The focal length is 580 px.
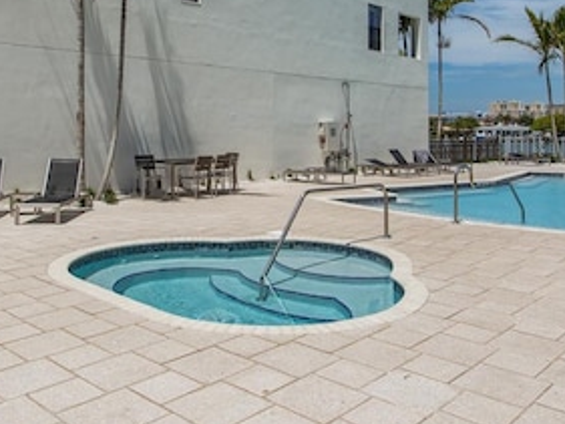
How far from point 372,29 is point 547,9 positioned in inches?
373

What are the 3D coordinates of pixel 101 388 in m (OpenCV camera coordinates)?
(-1.00, 0.95, 3.29)

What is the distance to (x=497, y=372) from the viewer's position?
358 cm

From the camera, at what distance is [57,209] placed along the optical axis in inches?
353

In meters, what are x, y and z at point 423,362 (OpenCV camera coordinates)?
(0.85, 0.90, 3.71)

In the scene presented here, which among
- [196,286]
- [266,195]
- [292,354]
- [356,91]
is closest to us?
[292,354]

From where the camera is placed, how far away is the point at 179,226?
874 cm

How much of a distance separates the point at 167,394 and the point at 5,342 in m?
1.46

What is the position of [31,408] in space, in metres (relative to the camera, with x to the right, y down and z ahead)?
(-1.28, 0.99, 3.05)

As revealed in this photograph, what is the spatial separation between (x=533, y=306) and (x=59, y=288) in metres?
4.05

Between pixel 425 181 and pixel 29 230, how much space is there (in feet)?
35.8

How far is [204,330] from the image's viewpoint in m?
4.24

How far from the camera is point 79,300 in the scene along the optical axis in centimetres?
494

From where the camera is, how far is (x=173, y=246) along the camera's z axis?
743 centimetres

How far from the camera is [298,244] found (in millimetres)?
7637

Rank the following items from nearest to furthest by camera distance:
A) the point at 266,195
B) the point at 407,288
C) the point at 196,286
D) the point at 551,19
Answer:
1. the point at 407,288
2. the point at 196,286
3. the point at 266,195
4. the point at 551,19

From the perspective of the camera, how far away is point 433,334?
4190 mm

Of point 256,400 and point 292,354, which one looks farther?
point 292,354

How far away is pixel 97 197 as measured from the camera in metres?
11.5

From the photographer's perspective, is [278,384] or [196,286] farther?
[196,286]

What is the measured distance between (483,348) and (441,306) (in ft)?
2.92

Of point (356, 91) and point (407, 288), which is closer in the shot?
point (407, 288)

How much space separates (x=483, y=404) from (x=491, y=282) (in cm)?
258
